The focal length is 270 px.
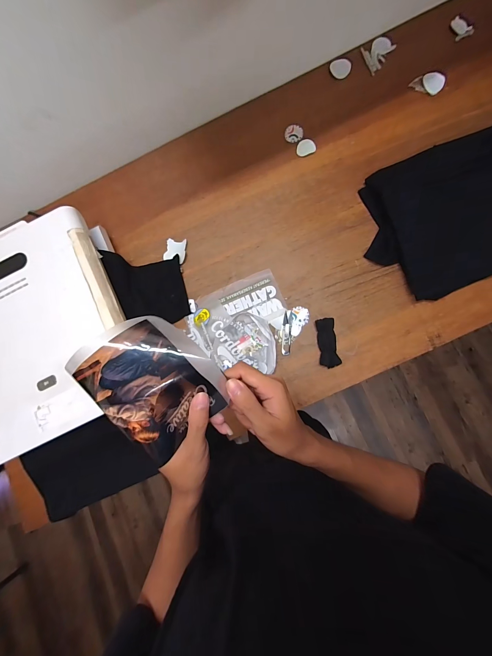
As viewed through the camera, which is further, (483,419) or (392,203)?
(483,419)

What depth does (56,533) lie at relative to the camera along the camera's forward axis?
1562mm

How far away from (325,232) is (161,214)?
49.7 centimetres

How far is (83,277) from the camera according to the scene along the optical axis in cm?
63.8

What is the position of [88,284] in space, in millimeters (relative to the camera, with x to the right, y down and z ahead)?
(-370, -103, 635)

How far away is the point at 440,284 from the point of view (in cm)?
69.9

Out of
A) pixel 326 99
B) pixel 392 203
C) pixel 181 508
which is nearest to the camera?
pixel 181 508

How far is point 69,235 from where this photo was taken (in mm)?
650

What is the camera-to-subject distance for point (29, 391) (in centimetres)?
61.2

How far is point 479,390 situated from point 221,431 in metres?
1.715

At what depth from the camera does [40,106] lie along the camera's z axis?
26.94 inches

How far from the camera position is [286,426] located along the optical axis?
0.280 metres

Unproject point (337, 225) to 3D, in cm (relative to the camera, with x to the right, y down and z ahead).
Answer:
(26.0, -29.0, 76.4)

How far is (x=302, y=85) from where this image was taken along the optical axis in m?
0.845

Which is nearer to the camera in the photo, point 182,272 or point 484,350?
point 182,272

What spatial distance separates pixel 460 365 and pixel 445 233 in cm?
108.7

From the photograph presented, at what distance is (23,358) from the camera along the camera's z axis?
0.637 m

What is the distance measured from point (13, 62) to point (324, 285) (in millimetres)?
898

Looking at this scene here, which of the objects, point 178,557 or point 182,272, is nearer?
point 178,557

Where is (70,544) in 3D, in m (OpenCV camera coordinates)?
(-1.014, 1.254, 1.563)

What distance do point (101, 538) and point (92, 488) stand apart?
108.1 cm

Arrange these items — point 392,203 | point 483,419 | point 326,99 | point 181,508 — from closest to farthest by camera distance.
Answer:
point 181,508
point 392,203
point 326,99
point 483,419

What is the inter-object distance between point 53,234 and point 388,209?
2.796 ft
